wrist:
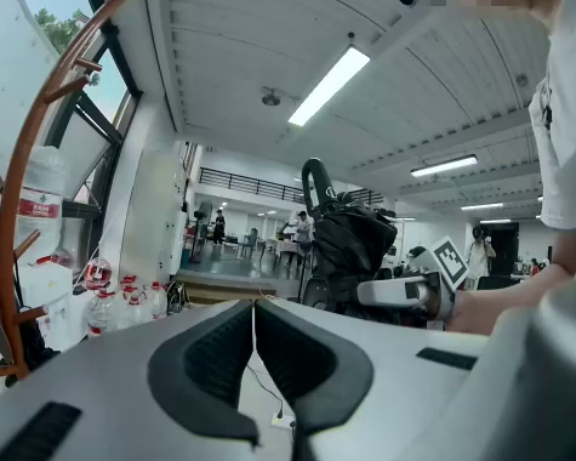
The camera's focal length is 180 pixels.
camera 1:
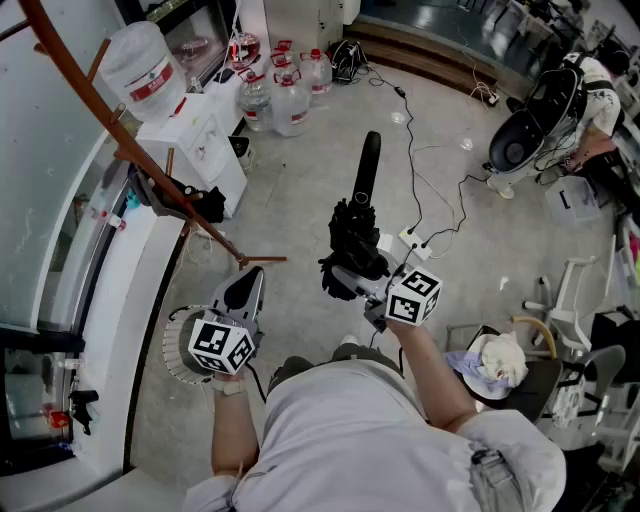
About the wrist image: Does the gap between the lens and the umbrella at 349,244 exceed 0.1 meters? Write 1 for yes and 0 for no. 1
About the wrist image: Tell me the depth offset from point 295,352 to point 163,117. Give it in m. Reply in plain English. The additional distance from the camera to point 163,117, beyond point 295,352, is 1.67 meters.
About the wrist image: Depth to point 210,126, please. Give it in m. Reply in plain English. The range from the camera to point 210,126 is 2.66 meters.
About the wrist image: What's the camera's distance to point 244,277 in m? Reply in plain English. Seen from the camera, point 244,277 lies at a depth of 3.26 meters.
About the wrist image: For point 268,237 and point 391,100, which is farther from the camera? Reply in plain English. As for point 268,237 and point 391,100, the farther away is point 268,237.
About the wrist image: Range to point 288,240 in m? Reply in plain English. Point 288,240 appears at a camera distance of 4.13 meters.
